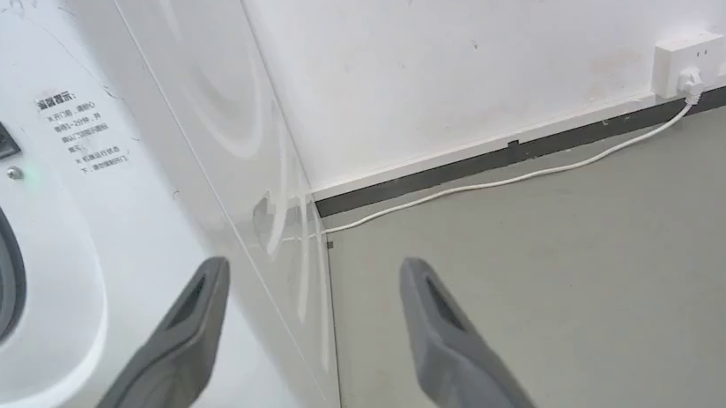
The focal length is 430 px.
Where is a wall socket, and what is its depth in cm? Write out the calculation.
Position in the image: (694, 49)
Edges: (654, 65), (720, 65)
Apparent span = 720 - 654 = 66 px
Real span: about 10.5 cm
Distance from the camera = focal length * real span / apparent span = 430 * 10.5 / 66 = 68.4 cm
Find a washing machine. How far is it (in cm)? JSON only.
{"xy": [9, 155], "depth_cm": 27.0}
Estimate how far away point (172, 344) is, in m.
0.081
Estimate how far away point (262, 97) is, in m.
0.628
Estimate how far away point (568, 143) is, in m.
0.804
